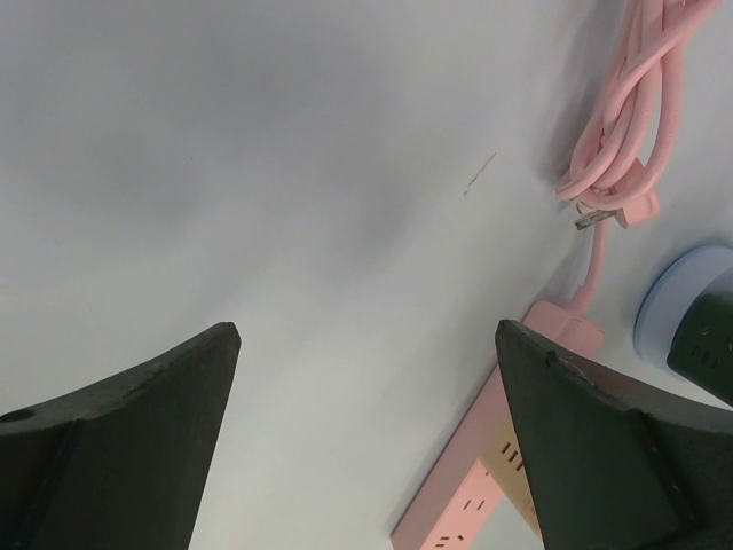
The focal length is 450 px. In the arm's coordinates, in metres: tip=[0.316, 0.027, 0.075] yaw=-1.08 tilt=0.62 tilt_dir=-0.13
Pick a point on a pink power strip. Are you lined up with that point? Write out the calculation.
Pink power strip: at (459, 495)
Where the gripper would land if it went straight down: (311, 266)
Offset right in the image: about 0.080 m
Offset up in the image: about -0.158 m
Image right, in the arm's axes = (cos(yaw), sin(yaw)) = (cos(-1.08), sin(-1.08)) = (0.471, -0.882)
Image up, in the arm's axes = (-sin(yaw), cos(yaw)) = (0.882, 0.471)
Move = offset right * image right + offset up * image up = 0.080 * (0.471, -0.882) + (-0.158) * (0.882, 0.471) = (-0.102, -0.145) m
New position = tip + move = (0.316, 0.027) + (-0.102, -0.145) = (0.214, -0.118) m
Length of the move = sqrt((-0.102)^2 + (-0.145)^2) = 0.177 m
Lined up (within 0.02 m)? 0.177 >= 0.02, so no
